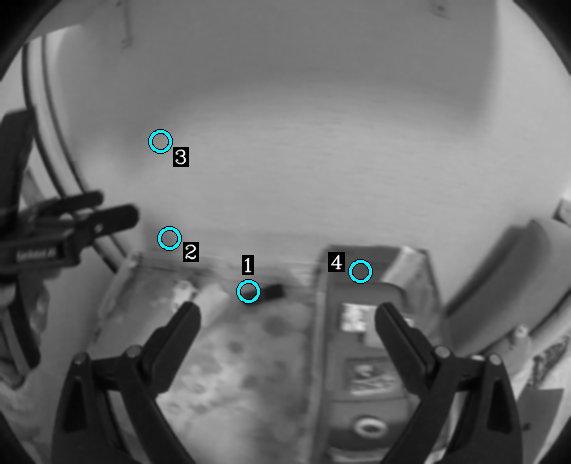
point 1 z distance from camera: 43.8 centimetres.
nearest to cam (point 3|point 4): Point 3.
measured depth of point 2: 40.9 centimetres.
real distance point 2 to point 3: 20.1 centimetres.
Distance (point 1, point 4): 22.6 centimetres.
